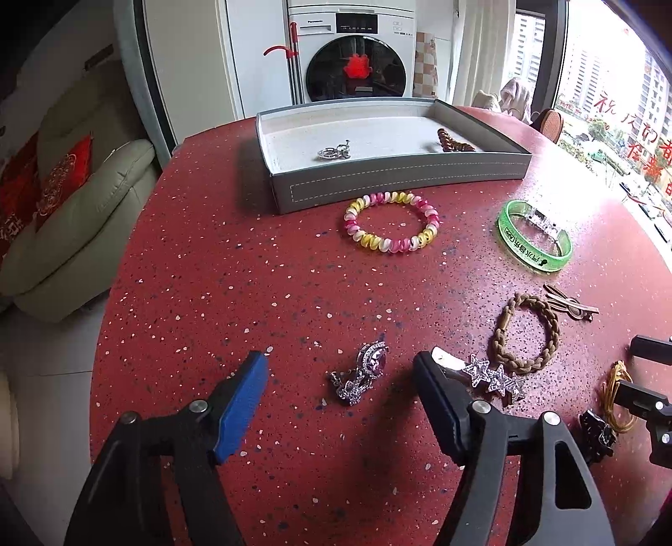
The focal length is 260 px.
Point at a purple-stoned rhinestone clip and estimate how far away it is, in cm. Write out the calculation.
Pixel: (361, 371)
Edges: (335, 393), (385, 354)
Apparent span = √((385 − 335)² + (393 − 354)²) = 63 px
Real span ≈ 2.9 cm
Distance from the camera = focal length × real span ÷ apparent span = 260 × 2.9 ÷ 63 = 12.0 cm
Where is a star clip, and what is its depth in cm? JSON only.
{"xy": [493, 376], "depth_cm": 10.9}
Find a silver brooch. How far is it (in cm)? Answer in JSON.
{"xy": [334, 151], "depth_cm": 24.4}
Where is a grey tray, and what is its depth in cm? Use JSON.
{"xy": [394, 180], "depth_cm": 20.1}
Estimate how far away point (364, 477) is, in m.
0.094
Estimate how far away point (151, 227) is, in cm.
21.1
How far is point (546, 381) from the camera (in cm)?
11.0
